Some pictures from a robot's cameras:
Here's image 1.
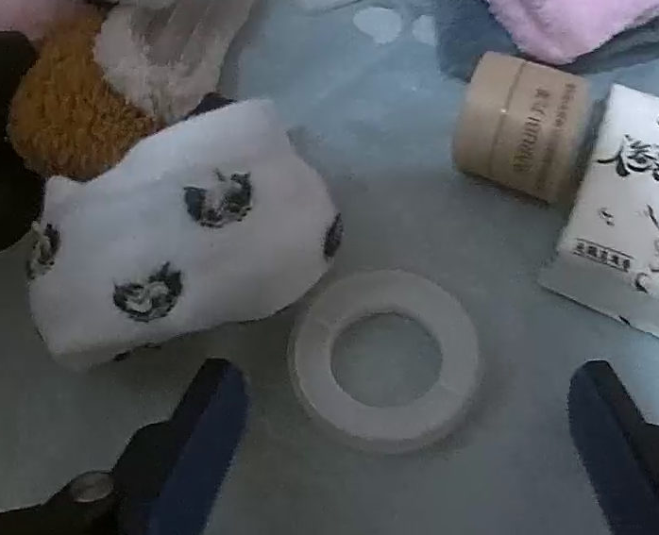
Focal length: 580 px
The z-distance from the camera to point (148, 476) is 8 cm.
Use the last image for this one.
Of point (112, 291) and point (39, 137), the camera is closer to point (112, 291).
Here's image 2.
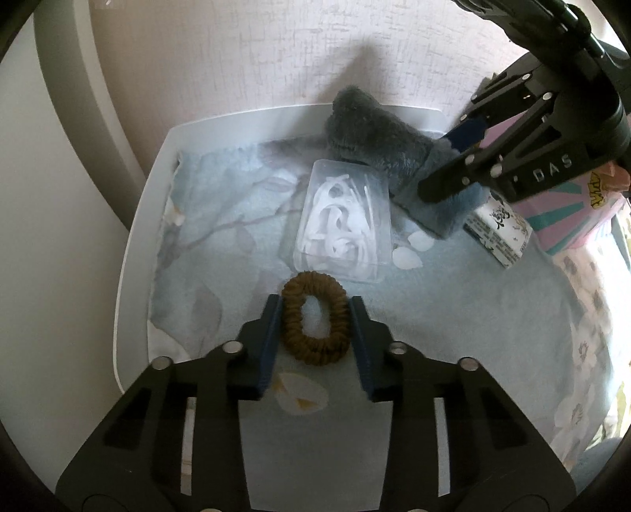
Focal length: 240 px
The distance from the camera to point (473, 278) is 15 cm.
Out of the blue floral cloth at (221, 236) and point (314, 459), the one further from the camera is the blue floral cloth at (221, 236).
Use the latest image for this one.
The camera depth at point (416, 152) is 14 cm.
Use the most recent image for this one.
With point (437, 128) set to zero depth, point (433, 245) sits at -8 cm.
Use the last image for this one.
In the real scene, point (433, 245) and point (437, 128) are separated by 18 cm, point to point.
